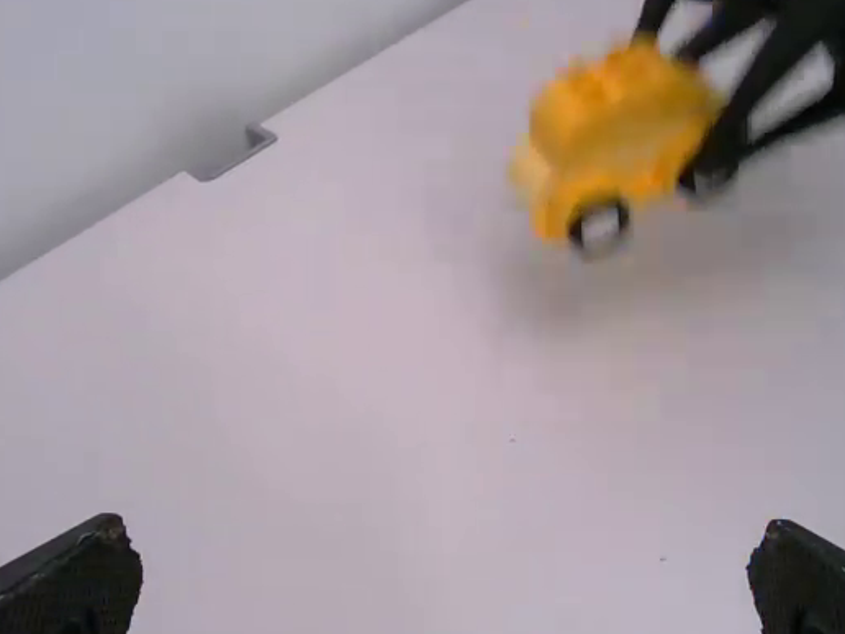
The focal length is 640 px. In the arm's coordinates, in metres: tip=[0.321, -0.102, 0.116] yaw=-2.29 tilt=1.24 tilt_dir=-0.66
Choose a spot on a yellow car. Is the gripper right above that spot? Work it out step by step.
Yellow car: at (618, 126)
Spot straight below the gripper: below the image
Error right in the image ≈ 0.060 m
Error up in the image ≈ 0.173 m
Image right, in the arm's axes = (cos(yaw), sin(yaw)) = (cos(-2.29), sin(-2.29)) = (-0.659, -0.752)
Image up, in the arm's axes = (-sin(yaw), cos(yaw)) = (0.752, -0.659)
Move = error right · image right + error up · image up = 0.060 · (-0.659, -0.752) + 0.173 · (0.752, -0.659) = (0.091, -0.159) m
New position = tip + move = (0.321, -0.102) + (0.091, -0.159) = (0.412, -0.261) m
Length of the move = √(0.091² + (-0.159)²) = 0.183 m
Lined up (within 0.02 m)? 0.183 ≥ 0.02, so no
